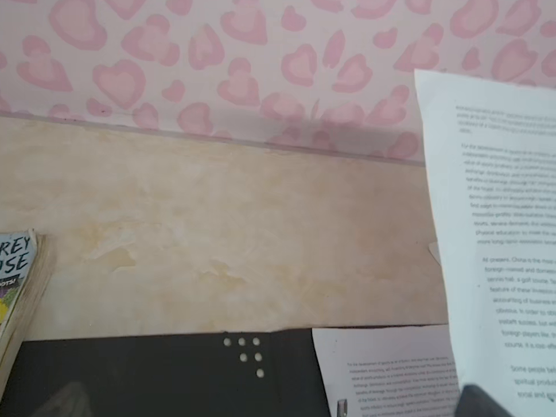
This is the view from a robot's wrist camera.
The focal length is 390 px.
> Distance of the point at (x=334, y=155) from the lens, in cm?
67.6
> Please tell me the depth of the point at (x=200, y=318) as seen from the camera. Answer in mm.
402
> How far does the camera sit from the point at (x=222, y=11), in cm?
51.0
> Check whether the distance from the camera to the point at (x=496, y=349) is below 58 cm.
Yep
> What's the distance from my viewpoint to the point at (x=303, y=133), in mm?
659
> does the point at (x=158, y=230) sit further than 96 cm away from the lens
Nope
